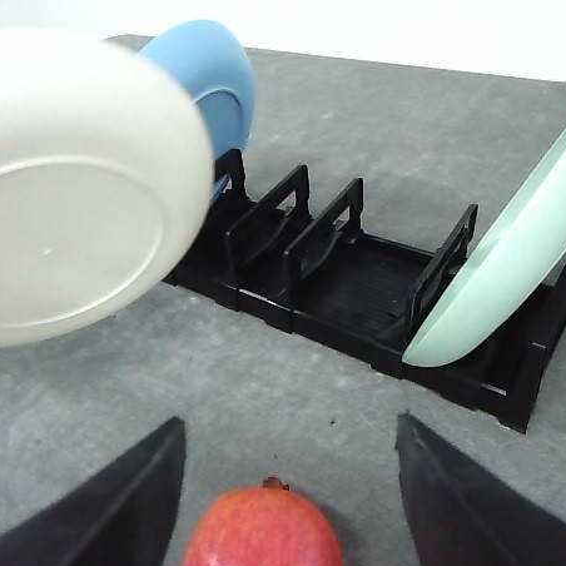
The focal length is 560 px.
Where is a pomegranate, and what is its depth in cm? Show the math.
Pixel: (259, 545)
Edge pixels: (190, 539), (337, 539)
Apparent size = 337 - 190 = 147 px
Actual size ≈ 6.9 cm
Depth = focal length · actual size / apparent size = 560 · 6.9 / 147 = 26.3 cm
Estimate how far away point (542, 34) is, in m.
0.634
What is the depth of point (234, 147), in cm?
49.6
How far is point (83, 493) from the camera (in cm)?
9.0
